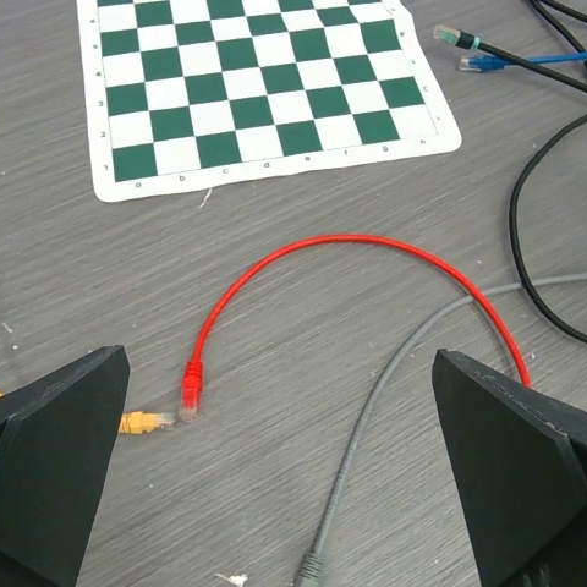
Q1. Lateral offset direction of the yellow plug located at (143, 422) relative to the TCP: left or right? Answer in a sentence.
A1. The lateral correction needed for the yellow plug located at (143, 422) is to the left.

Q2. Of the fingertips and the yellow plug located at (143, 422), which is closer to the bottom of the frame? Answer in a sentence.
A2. The yellow plug located at (143, 422) is closer to the bottom edge than the fingertips.

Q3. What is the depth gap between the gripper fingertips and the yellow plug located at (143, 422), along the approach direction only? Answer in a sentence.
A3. The axial distance from the jaws to the yellow plug located at (143, 422) is 8.5 cm.

